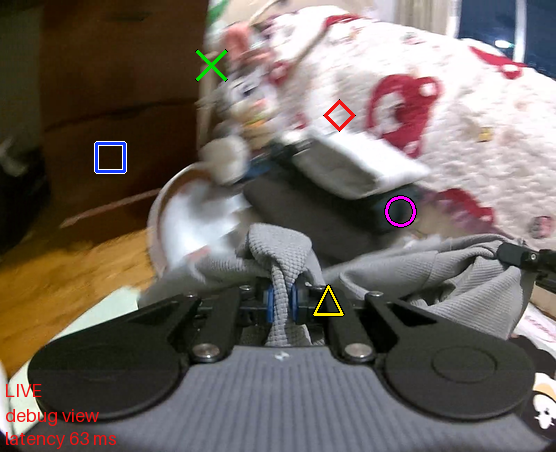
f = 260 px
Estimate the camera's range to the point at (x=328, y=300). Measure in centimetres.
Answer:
9.0cm
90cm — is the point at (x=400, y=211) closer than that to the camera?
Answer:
Yes
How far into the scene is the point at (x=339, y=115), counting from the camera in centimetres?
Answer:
72.3cm
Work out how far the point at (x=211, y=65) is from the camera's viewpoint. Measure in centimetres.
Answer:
64.5cm
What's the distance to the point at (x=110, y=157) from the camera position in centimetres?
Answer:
40.1cm
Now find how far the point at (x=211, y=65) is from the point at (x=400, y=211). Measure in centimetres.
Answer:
64.1cm
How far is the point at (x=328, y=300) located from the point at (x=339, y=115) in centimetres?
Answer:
73.2cm
